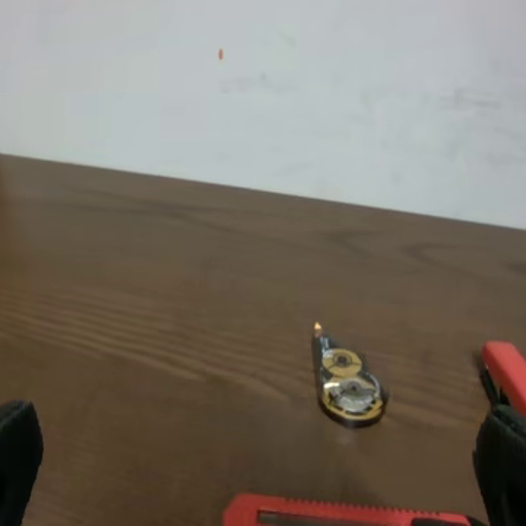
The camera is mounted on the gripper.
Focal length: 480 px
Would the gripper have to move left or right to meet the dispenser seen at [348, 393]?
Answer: I'm going with right.
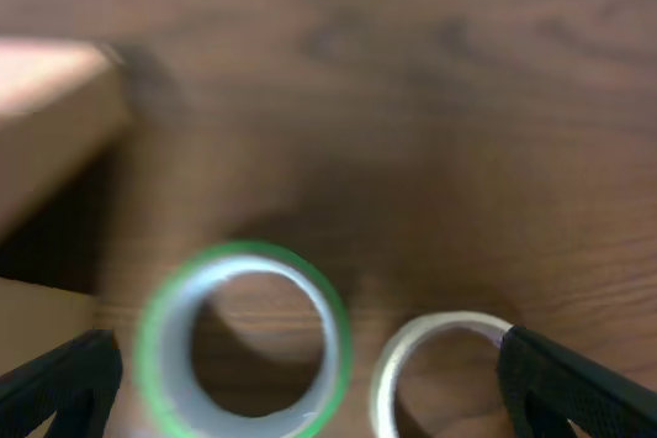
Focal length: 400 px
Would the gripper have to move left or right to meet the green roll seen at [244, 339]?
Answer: I'm going with left.
